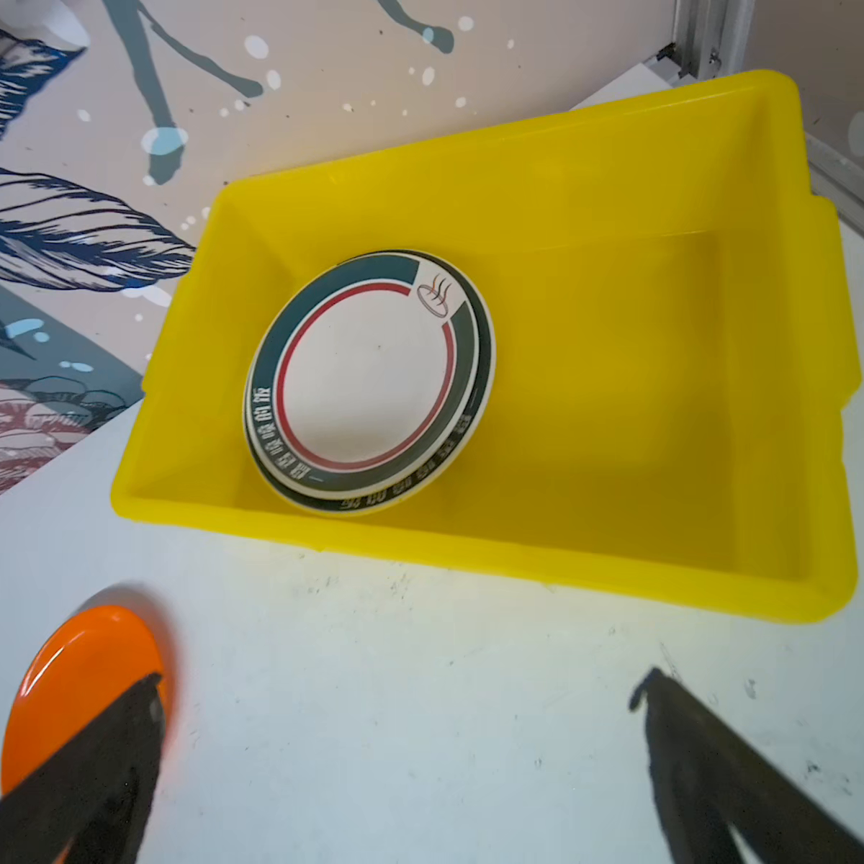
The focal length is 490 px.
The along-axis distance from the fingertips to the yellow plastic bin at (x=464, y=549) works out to 4.1in.
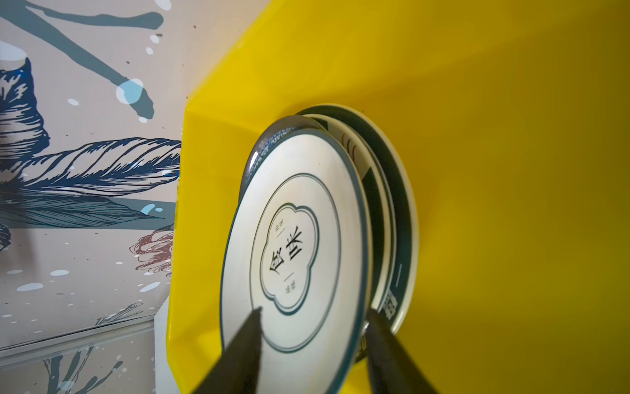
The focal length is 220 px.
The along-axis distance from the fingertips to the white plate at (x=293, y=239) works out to 2.7in.
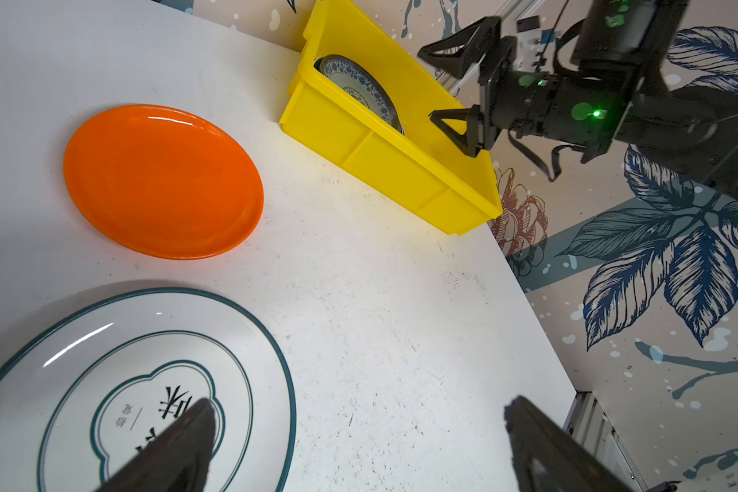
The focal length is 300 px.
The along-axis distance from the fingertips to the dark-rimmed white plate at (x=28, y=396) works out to 2.2in.
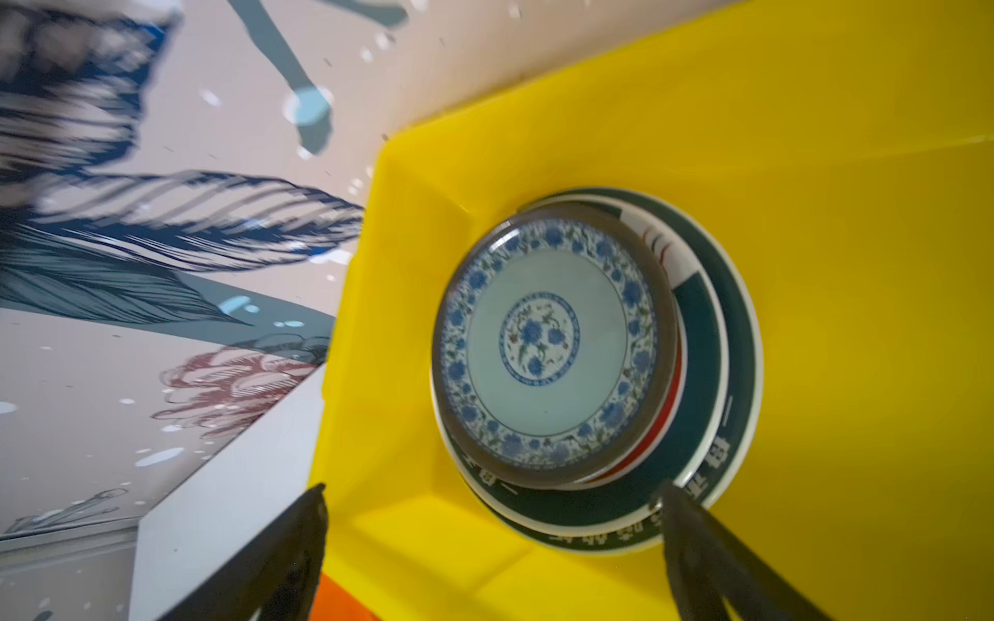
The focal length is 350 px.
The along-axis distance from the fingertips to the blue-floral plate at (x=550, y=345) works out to 4.6in.
